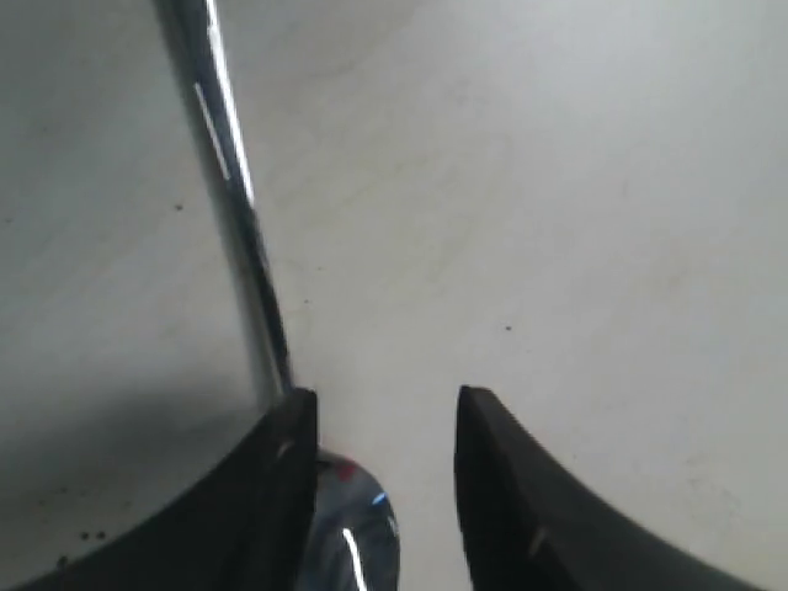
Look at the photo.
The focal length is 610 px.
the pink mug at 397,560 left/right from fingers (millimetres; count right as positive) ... Not in the image
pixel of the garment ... Not in frame
